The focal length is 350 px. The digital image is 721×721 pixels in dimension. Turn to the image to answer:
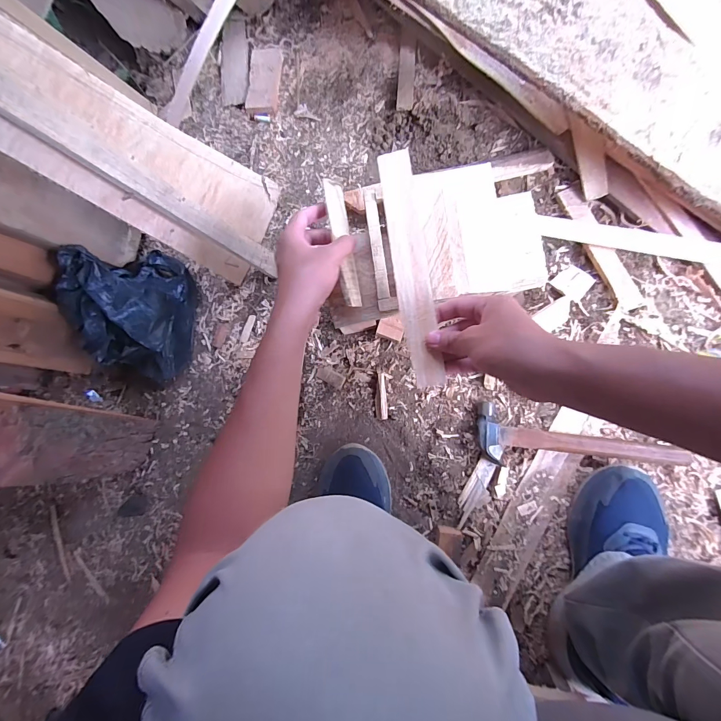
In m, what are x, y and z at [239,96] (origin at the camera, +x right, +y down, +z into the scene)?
(-0.212, -0.464, 0.609)

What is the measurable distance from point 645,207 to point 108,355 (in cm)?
85.2

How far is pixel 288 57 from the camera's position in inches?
24.02

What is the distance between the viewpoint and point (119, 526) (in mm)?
633

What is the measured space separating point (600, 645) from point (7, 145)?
2.659ft

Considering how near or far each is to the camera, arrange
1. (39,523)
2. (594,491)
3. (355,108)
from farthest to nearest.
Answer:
1. (39,523)
2. (355,108)
3. (594,491)

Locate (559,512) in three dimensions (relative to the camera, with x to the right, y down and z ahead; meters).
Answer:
(0.293, 0.224, 0.511)

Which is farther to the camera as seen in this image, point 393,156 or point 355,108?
point 355,108

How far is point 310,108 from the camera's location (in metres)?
0.598

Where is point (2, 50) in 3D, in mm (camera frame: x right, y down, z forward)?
(-335, -290, 324)

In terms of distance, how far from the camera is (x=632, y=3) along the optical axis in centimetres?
41.2

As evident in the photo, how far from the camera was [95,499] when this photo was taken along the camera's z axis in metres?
0.644

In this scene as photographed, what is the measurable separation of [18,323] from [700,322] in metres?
1.014

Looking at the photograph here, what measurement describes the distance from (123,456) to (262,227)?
1.483 feet

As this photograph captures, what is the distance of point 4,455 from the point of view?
17.46 inches

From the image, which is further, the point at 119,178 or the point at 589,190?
the point at 589,190

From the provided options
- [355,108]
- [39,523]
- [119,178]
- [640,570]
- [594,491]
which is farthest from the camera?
[39,523]

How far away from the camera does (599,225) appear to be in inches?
20.70

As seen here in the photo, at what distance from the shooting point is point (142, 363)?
581mm

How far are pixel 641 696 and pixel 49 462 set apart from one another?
0.735 meters

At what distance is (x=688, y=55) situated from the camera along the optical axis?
0.421 metres

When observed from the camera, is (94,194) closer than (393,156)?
No

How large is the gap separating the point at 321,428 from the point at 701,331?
0.587m
